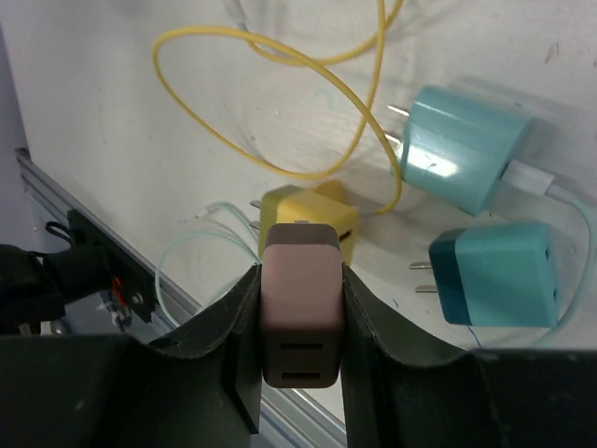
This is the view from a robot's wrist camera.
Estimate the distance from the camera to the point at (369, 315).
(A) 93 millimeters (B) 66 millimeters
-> A
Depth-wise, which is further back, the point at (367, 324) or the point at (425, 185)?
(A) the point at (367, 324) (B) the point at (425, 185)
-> B
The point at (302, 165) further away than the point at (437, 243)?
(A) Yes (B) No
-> A
